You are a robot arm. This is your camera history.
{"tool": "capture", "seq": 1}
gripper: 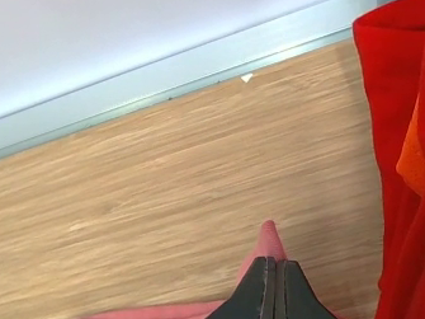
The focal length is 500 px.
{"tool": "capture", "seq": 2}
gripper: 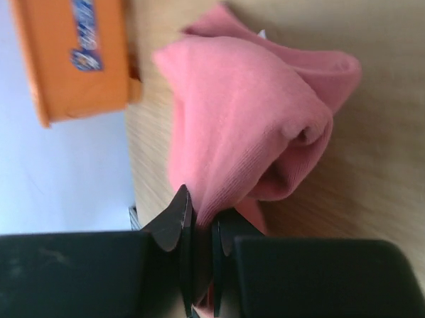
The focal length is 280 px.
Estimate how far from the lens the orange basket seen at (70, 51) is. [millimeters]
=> 410 mm
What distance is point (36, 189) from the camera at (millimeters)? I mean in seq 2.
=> 685 mm
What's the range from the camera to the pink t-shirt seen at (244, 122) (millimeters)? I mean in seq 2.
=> 124 mm
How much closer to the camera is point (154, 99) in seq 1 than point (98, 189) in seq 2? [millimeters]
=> 452 mm
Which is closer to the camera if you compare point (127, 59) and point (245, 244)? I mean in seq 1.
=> point (245, 244)
